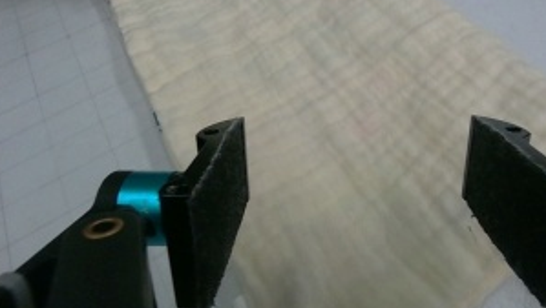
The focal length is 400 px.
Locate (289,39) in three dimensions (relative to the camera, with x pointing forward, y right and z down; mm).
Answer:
(201, 9, -59)

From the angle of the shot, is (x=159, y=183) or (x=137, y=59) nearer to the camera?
(x=159, y=183)

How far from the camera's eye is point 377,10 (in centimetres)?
20.1

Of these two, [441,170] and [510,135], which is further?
[441,170]

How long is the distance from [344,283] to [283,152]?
5.8 cm

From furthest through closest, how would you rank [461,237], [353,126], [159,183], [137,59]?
1. [137,59]
2. [353,126]
3. [461,237]
4. [159,183]

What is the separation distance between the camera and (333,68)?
7.24 inches

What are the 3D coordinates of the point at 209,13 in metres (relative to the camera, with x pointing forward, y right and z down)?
(0.225, -0.036, -0.080)

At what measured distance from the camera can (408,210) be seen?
0.139 meters

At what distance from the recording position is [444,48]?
0.177 metres

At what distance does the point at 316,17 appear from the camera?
0.206 meters

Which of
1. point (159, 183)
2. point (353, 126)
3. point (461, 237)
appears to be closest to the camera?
point (159, 183)

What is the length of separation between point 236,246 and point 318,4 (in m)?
0.138

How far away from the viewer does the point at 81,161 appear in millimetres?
183

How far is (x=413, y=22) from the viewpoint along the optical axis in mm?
190

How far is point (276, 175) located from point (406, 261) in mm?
58

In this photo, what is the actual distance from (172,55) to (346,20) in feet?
0.303

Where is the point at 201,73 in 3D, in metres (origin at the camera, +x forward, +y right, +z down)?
(0.199, -0.035, -0.040)

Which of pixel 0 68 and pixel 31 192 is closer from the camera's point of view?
pixel 31 192

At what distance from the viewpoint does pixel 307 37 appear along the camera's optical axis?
19.9cm

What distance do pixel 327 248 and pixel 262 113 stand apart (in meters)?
0.068

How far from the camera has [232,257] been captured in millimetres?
144

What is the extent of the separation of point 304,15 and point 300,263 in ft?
0.437
